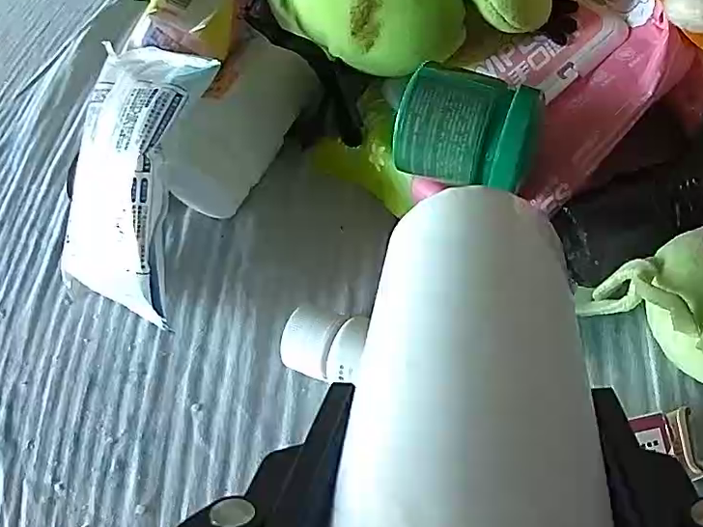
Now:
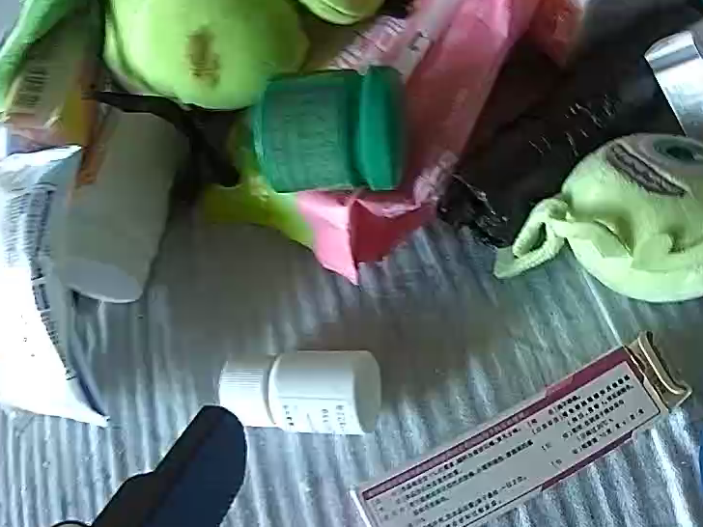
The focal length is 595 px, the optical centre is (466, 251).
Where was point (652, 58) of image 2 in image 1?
out of view
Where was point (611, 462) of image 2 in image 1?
hidden
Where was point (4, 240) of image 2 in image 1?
[119, 125]
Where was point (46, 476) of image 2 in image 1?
[83, 351]
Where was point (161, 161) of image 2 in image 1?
[290, 99]
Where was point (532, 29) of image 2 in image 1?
[673, 93]
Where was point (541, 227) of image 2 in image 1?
[625, 282]
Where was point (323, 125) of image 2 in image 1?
[463, 126]
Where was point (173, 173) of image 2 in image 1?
[297, 113]
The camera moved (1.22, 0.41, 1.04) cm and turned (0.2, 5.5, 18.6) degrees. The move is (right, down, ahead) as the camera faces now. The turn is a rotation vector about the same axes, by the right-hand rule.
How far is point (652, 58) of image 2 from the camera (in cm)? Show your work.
Match in image 1: out of view, so can't triangulate
Estimated depth ≈ 22.3 cm
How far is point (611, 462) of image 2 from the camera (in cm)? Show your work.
Match in image 1: hidden, so can't triangulate
Estimated depth ≈ 18.4 cm
